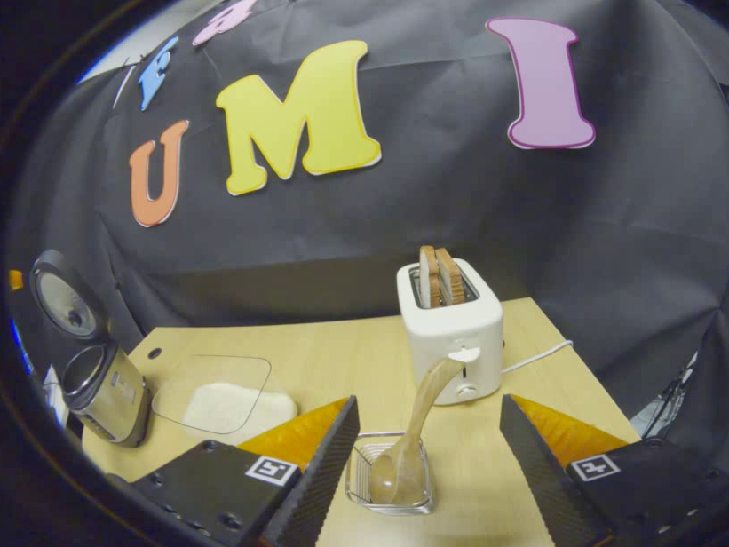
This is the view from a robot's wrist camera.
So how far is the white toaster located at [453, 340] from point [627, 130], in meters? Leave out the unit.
0.512
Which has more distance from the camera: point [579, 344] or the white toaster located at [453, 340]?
point [579, 344]
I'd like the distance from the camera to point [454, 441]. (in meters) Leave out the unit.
0.280
